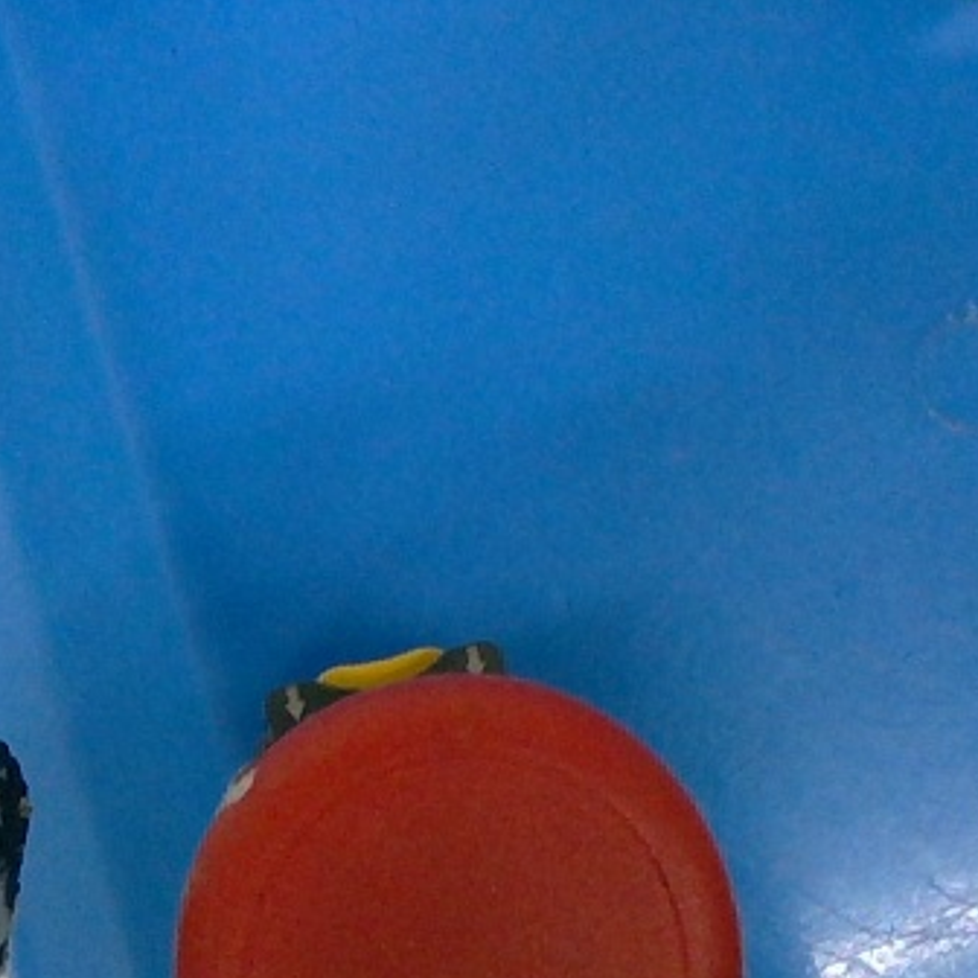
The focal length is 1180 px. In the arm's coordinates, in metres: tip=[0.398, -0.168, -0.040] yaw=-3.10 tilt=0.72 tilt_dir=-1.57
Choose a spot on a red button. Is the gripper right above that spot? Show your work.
Red button: pixel (461, 950)
Where the gripper would land: (524, 778)
Gap right in the image ≈ -0.006 m
Gap up in the image ≈ -0.011 m
Image right, in the arm's axes = (cos(yaw), sin(yaw)) = (cos(-3.10), sin(-3.10)) = (-0.999, -0.042)
Image up, in the arm's axes = (-sin(yaw), cos(yaw)) = (0.042, -0.999)
Move = gap right × image right + gap up × image up = -0.006 × (-0.999, -0.042) + (-0.011) × (0.042, -0.999) = (0.006, 0.011) m
New position = tip + move = (0.398, -0.168) + (0.006, 0.011) = (0.404, -0.157) m
Distance to move = √(0.006² + 0.011²) = 0.013 m
Lined up (within 0.02 m)? 0.013 < 0.02, so yes
